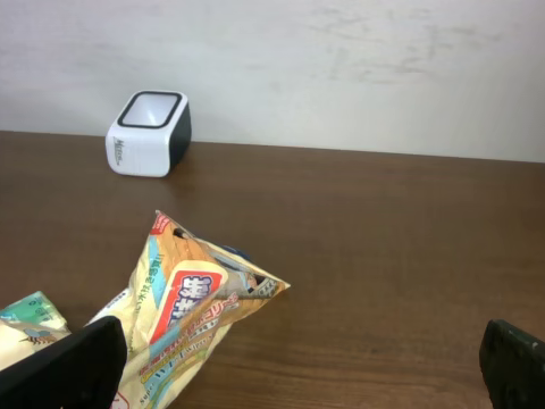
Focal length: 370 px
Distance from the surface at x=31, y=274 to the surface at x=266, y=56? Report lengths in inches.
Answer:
My estimate is 16.1 in.
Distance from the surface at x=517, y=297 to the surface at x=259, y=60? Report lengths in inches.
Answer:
My estimate is 18.0 in.
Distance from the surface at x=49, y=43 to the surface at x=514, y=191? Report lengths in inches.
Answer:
My estimate is 28.8 in.
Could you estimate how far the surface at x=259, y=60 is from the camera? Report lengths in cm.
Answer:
Its depth is about 56.0 cm.
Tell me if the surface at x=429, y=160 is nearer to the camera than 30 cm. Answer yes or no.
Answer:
No.
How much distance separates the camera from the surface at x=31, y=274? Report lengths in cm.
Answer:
The camera is 36.0 cm from the surface at x=31, y=274.
